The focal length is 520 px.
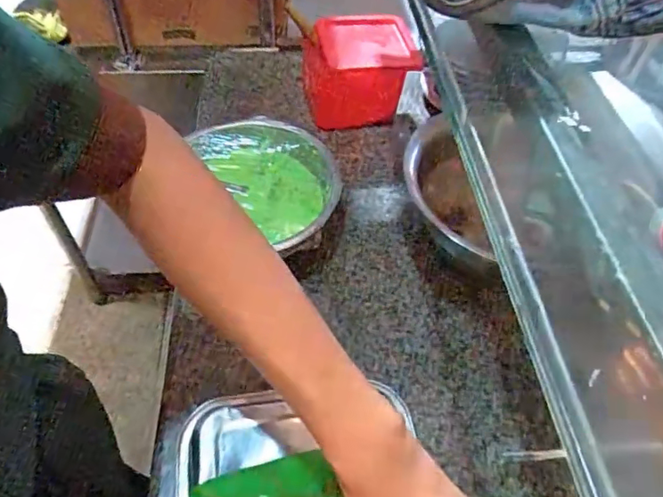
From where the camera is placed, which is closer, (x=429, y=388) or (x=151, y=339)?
(x=429, y=388)

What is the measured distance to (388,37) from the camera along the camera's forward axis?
697 mm

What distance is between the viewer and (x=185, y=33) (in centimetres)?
88.5

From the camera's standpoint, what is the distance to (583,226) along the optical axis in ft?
1.444

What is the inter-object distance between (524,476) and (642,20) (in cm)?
37.2

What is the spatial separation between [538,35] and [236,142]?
0.380m

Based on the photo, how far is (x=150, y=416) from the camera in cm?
139.6

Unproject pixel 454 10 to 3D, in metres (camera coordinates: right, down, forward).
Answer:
(0.084, -0.162, 0.343)

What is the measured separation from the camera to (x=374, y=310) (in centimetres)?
56.8

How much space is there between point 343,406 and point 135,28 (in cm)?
82.2

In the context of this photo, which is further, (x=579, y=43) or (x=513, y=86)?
(x=513, y=86)

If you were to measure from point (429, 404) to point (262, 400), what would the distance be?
15.7cm

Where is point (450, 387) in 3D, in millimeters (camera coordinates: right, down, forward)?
(113, 131, 520)

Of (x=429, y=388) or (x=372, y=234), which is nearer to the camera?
(x=429, y=388)

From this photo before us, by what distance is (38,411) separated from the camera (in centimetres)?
39.6

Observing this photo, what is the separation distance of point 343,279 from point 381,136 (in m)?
0.252

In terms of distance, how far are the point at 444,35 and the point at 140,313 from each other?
54.10 inches

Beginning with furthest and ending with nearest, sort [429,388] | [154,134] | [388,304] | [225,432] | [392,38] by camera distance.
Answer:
[392,38] > [388,304] > [429,388] > [225,432] > [154,134]

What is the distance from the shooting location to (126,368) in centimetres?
146.7

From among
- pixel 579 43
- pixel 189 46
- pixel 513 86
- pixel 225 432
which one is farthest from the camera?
pixel 189 46

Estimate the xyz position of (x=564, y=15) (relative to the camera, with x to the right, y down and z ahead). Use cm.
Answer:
(15.4, -15.5, 33.8)

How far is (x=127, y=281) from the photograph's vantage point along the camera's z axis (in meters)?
1.538

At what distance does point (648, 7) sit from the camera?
1.049ft
